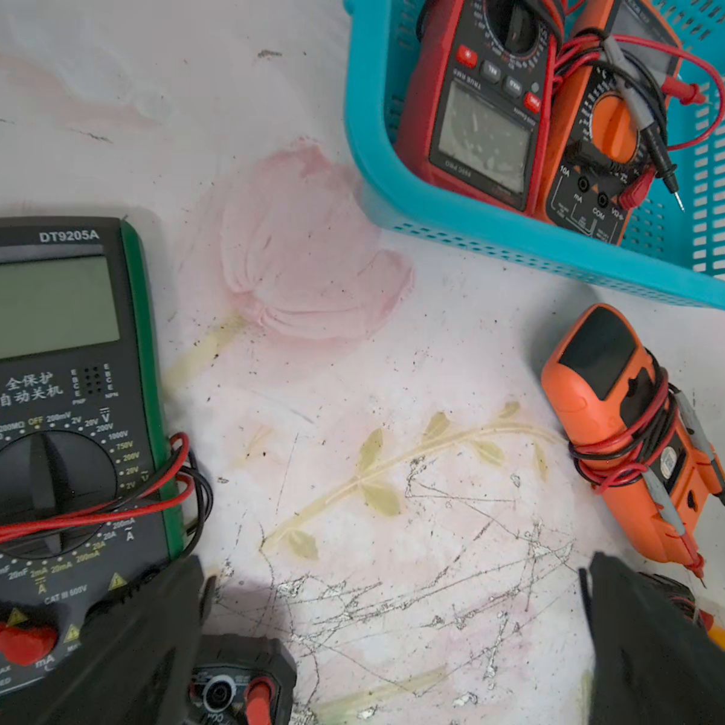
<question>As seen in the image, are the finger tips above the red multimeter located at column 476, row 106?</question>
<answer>No.</answer>
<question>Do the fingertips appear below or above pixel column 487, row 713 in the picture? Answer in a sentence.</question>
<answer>In the picture, the fingertips are above pixel column 487, row 713.</answer>
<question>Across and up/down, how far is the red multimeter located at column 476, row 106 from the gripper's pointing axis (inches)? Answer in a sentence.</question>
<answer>Aligning the claw with the red multimeter located at column 476, row 106 in the gripper's frame takes 1.7 in right and 3.9 in up.</answer>
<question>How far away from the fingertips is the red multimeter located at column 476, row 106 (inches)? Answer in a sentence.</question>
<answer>Measured at the fingertips, my distance to the red multimeter located at column 476, row 106 is 8.4 in.</answer>
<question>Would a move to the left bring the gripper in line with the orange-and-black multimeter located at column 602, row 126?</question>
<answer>no</answer>
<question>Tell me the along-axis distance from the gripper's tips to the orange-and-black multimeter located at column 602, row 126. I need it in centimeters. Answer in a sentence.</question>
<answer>Along the gripper's pointing direction, the orange-and-black multimeter located at column 602, row 126 lies ahead of the fingertips by 23.7 cm.</answer>
